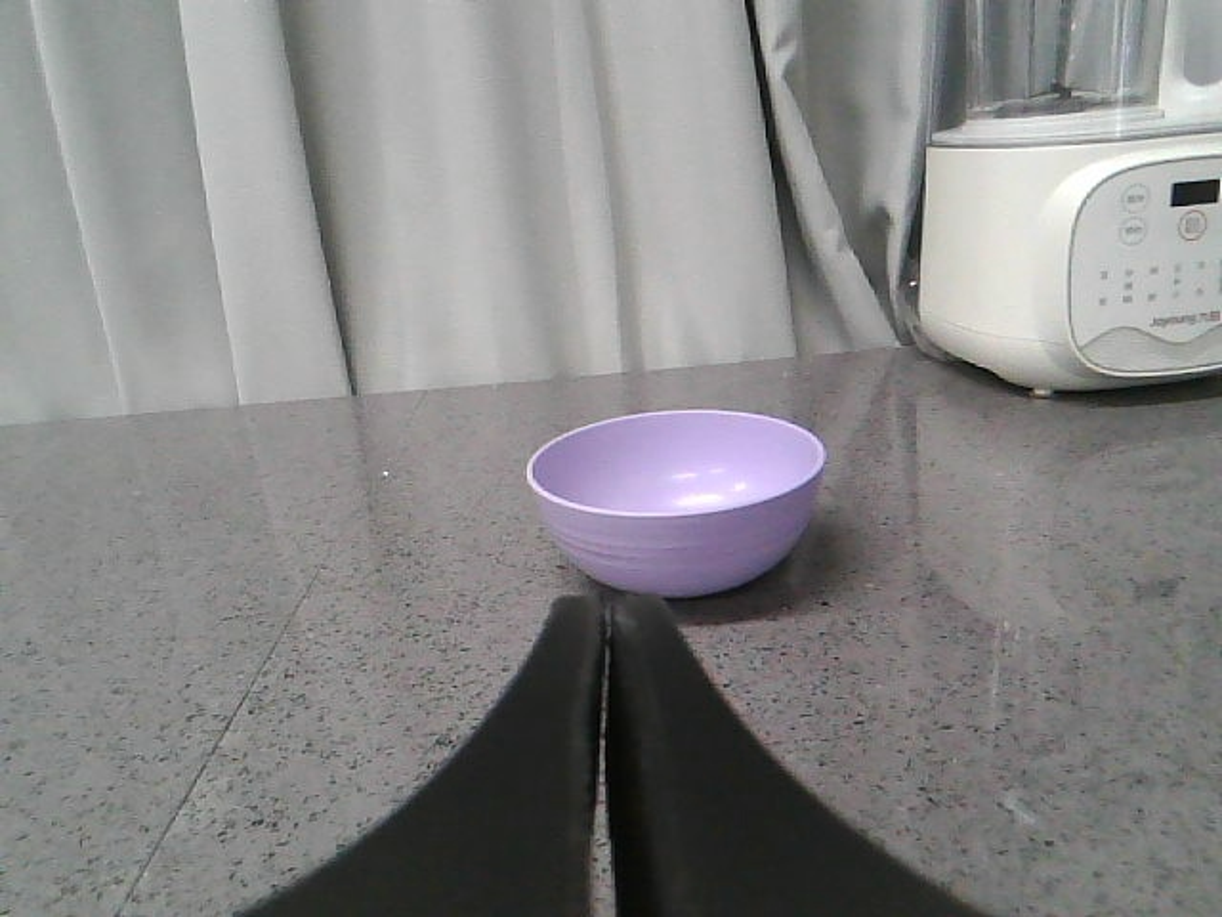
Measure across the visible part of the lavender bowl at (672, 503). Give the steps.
Real size ~ 11.3 cm
Endpoints: (540, 510), (813, 497)
Size in pixels = sqrt((813 - 540)**2 + (510 - 497)**2) = 273 px
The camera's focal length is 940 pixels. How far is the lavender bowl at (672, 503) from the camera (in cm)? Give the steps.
Distance from the camera = focal length * real size / size in pixels = 940 * 11.3 / 273 = 38.9 cm
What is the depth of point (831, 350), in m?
0.808
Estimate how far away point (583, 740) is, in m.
0.083
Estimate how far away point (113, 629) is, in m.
0.430
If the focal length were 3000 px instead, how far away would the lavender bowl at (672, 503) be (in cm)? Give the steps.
Distance from the camera = focal length * real size / size in pixels = 3000 * 11.3 / 273 = 124.2 cm
